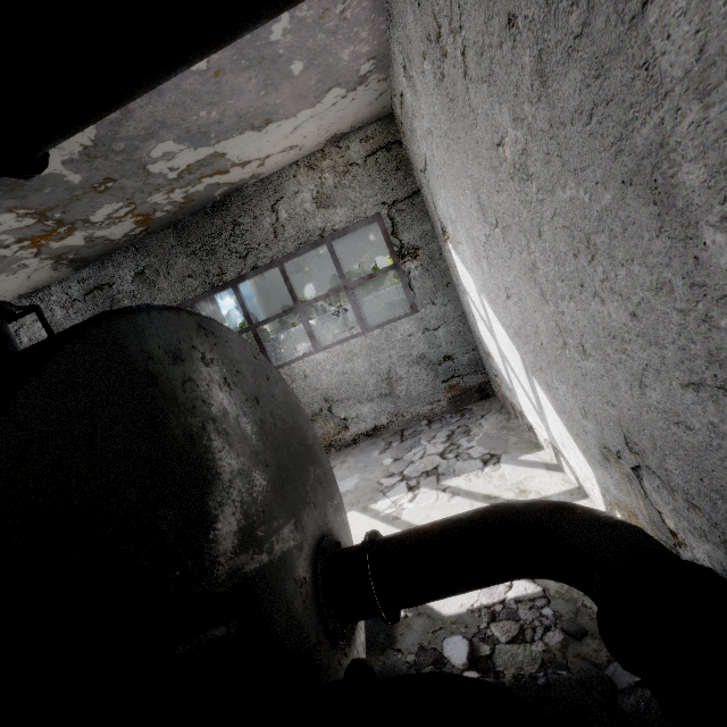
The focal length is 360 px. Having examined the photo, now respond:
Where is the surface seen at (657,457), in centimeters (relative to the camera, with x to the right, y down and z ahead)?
(204, 65, 252)

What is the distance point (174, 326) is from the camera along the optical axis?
249cm

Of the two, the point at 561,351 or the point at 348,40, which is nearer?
the point at 561,351

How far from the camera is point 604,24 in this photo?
1569 millimetres

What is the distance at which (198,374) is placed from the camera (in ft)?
8.35

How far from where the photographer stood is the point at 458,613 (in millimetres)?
3674

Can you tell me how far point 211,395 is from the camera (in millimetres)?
2604

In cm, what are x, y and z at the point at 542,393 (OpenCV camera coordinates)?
(234, 39, 475)

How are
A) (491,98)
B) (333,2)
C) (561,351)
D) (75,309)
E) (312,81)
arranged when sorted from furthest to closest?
(75,309) > (312,81) > (333,2) > (561,351) > (491,98)

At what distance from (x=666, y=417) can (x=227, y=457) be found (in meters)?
2.83

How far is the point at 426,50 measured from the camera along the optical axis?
4.05 metres

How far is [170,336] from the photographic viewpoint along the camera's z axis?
95.1 inches

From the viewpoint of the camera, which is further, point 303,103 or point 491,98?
point 303,103

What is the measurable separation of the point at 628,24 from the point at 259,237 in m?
8.33

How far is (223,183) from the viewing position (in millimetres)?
8039

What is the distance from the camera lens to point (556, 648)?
119 inches

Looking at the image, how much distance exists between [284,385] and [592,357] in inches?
113

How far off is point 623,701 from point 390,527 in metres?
3.31

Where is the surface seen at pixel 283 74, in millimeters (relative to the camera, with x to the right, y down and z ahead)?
(-1217, -4393, 5523)

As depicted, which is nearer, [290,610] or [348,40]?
[290,610]

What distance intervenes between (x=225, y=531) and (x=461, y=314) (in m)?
7.49

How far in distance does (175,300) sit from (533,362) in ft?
28.1

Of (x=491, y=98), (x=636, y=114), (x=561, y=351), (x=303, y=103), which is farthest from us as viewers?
(x=303, y=103)
